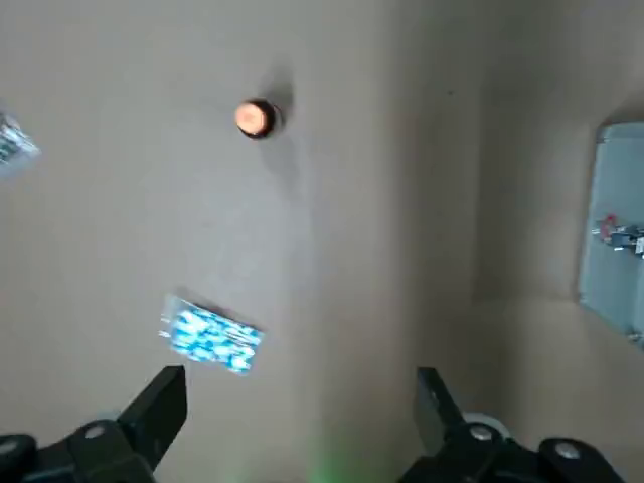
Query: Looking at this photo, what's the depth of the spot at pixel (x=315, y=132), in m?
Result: 0.504
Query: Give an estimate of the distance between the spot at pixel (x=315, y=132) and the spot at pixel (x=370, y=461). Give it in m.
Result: 0.540
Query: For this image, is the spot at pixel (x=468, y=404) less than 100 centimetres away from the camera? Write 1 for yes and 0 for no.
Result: 1
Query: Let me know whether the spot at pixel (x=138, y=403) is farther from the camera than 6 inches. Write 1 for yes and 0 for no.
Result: 0
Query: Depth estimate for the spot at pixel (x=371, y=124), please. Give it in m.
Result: 0.498
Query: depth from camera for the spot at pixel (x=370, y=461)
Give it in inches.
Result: 25.8
